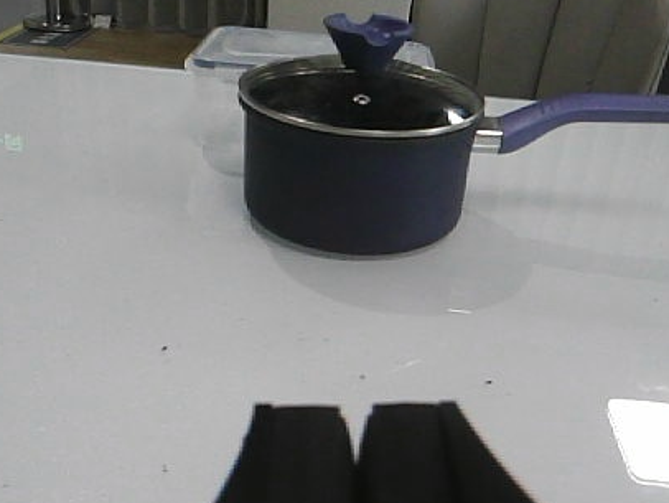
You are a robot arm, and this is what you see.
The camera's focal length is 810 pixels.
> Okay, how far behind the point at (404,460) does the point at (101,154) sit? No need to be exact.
571 millimetres
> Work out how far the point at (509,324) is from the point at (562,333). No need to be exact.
31 millimetres
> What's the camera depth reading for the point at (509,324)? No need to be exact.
483 millimetres
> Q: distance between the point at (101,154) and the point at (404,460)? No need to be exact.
614 millimetres
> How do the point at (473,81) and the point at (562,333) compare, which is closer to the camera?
The point at (562,333)
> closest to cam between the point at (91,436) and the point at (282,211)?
The point at (91,436)
